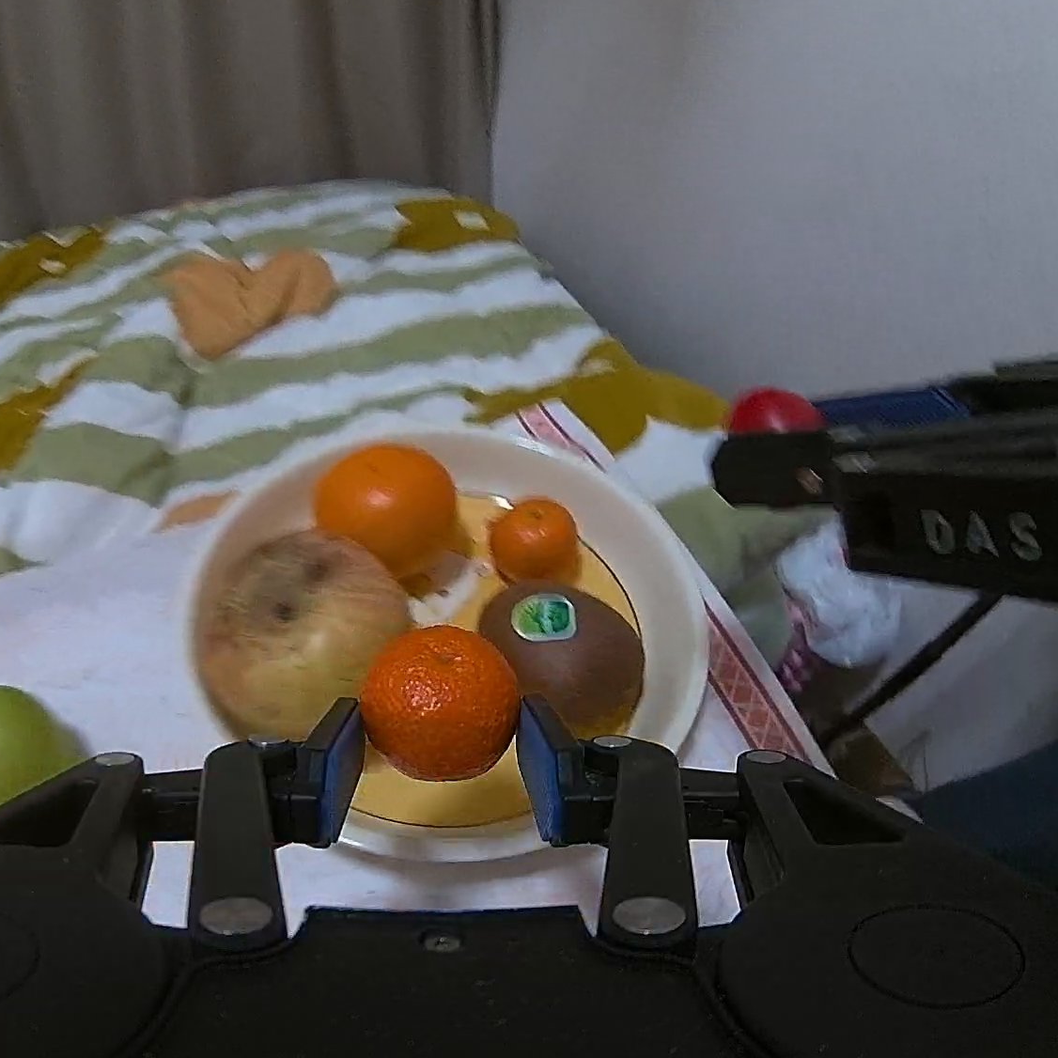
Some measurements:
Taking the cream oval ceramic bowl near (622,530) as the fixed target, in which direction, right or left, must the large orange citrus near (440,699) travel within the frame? Right.
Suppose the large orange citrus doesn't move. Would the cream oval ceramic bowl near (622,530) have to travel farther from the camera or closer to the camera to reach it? Closer.
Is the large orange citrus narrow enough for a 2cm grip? No.
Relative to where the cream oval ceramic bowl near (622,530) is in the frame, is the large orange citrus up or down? Down.
